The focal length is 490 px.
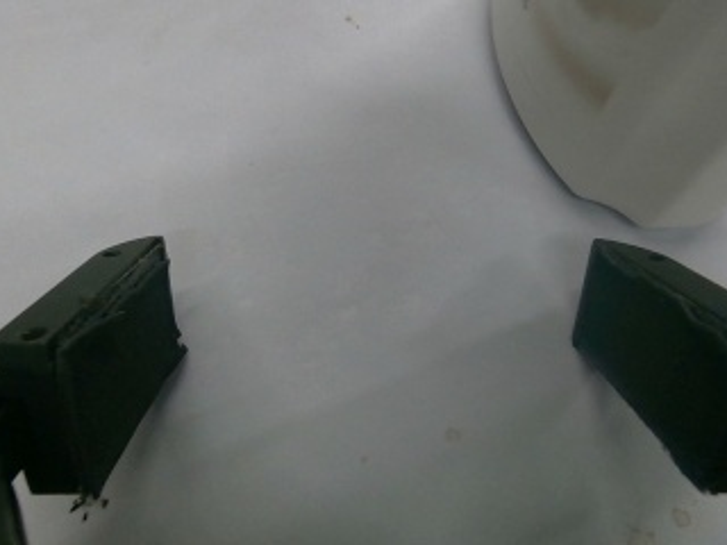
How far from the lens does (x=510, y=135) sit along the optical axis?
128 mm

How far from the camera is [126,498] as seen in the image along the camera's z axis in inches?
3.40

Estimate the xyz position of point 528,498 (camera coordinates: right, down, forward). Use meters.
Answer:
(0.032, 0.043, 0.095)

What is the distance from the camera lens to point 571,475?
0.097 meters

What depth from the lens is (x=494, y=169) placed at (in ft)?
0.407

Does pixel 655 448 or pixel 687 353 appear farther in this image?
pixel 655 448

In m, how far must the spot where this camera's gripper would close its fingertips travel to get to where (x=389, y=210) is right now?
0.023

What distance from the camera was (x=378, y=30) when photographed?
14.1cm

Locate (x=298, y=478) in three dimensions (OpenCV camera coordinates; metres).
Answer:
(-0.013, 0.040, 0.095)

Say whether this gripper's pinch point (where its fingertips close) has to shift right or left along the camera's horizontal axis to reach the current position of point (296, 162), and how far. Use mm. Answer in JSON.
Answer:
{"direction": "left", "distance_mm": 22}

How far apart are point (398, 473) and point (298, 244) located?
54 mm

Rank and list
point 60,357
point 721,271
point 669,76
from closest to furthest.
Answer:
point 60,357 < point 669,76 < point 721,271

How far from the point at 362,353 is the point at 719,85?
8.3 cm

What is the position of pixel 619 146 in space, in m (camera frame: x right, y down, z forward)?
(0.056, -0.028, 0.110)

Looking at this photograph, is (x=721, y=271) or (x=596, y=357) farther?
(x=721, y=271)

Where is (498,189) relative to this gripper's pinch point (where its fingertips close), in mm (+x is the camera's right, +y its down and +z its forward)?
(28, -28, 8)

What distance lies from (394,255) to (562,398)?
0.047m

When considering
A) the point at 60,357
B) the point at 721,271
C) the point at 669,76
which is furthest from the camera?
the point at 721,271

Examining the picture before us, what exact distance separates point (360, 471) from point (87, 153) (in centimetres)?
10.0

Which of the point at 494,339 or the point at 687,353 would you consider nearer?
the point at 687,353

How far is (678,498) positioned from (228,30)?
15.3cm

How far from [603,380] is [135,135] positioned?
12.4 centimetres

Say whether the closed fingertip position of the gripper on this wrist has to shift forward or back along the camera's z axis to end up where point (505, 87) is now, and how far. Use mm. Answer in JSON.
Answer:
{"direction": "forward", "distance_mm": 21}

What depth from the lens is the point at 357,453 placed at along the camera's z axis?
9.7 centimetres

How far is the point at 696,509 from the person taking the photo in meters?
0.089

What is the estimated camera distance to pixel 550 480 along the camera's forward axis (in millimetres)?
97

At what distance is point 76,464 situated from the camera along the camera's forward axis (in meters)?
0.062
